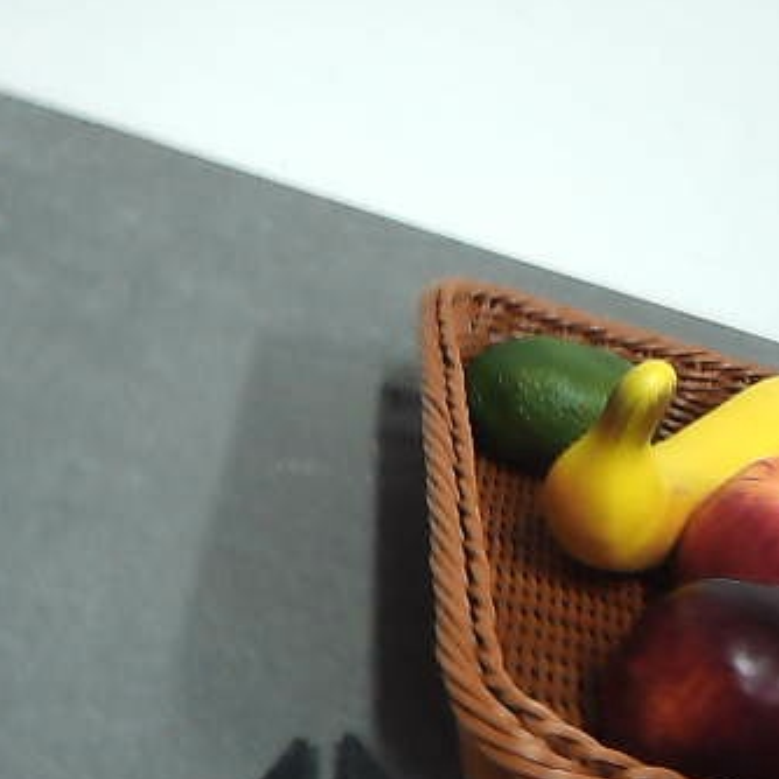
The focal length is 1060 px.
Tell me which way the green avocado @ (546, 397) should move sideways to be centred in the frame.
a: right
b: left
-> b: left
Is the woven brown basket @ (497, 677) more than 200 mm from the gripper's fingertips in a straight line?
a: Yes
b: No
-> b: No
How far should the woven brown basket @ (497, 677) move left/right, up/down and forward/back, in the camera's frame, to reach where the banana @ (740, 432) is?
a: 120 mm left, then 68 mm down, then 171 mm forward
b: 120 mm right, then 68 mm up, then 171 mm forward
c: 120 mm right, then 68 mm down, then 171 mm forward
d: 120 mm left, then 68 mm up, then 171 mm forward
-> b: 120 mm right, then 68 mm up, then 171 mm forward
